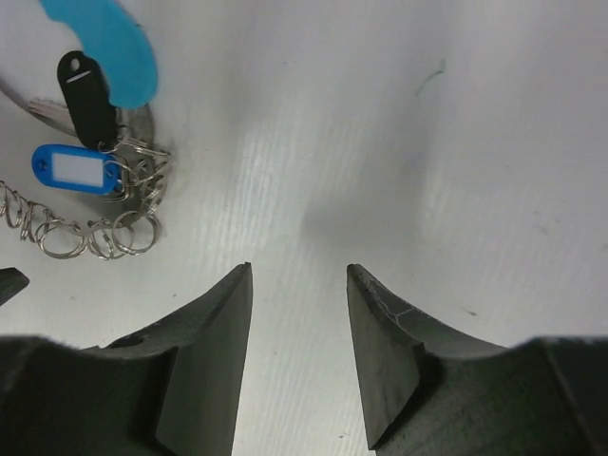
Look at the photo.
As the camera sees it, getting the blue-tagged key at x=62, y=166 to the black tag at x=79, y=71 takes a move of 1.5 centimeters right, 4.4 centimeters up and 1.1 centimeters back.
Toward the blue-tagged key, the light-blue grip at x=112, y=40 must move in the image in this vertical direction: down.
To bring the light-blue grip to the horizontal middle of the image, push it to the right.
